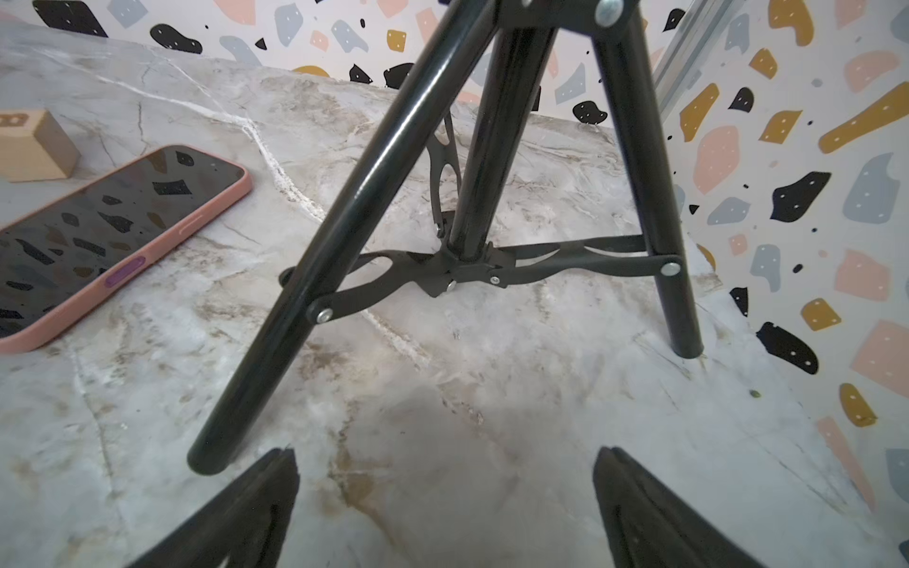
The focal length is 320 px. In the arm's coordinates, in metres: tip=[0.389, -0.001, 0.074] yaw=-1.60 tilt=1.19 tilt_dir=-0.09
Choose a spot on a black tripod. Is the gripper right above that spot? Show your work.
Black tripod: at (344, 236)
Going straight down, the gripper lands at: (428, 501)
Gap right in the picture ≈ -0.041 m
Gap up in the picture ≈ 0.057 m
Picture right, in the arm's axes = (cos(yaw), sin(yaw)) = (cos(-1.60), sin(-1.60)) = (-0.029, -1.000)
Picture up, in the arm's axes = (-sin(yaw), cos(yaw)) = (1.000, -0.029)
Move = gap right * picture right + gap up * picture up = -0.041 * (-0.029, -1.000) + 0.057 * (1.000, -0.029) = (0.058, 0.039) m
Target = tip + move = (0.389, -0.001) + (0.058, 0.039) = (0.447, 0.038) m
Distance to move = sqrt(0.058^2 + 0.039^2) = 0.070 m
Lined up (within 0.02 m)? 0.070 >= 0.02, so no
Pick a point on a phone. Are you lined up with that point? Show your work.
Phone: at (113, 236)
Going straight down, the gripper lands at: (428, 501)
Gap right in the picture ≈ -0.187 m
Gap up in the picture ≈ 0.110 m
Picture right, in the arm's axes = (cos(yaw), sin(yaw)) = (cos(-1.60), sin(-1.60)) = (-0.029, -1.000)
Picture up, in the arm's axes = (-sin(yaw), cos(yaw)) = (1.000, -0.029)
Move = gap right * picture right + gap up * picture up = -0.187 * (-0.029, -1.000) + 0.110 * (1.000, -0.029) = (0.115, 0.184) m
Target = tip + move = (0.389, -0.001) + (0.115, 0.184) = (0.504, 0.183) m
Distance to move = sqrt(0.115^2 + 0.184^2) = 0.217 m
Lined up (within 0.02 m)? 0.217 >= 0.02, so no
